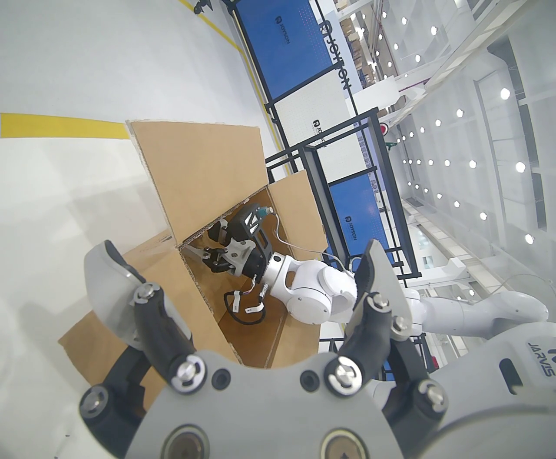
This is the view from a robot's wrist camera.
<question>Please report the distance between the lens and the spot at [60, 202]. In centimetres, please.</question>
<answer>26.0 centimetres</answer>
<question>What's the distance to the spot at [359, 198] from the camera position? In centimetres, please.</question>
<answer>288.2 centimetres</answer>
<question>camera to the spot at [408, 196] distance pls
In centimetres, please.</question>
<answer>580.3 centimetres</answer>
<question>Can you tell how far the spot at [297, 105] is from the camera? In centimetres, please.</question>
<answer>290.0 centimetres</answer>
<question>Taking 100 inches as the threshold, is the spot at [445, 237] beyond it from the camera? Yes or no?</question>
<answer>yes</answer>
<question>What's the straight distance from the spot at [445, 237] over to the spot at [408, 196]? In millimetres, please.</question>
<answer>1469 millimetres</answer>
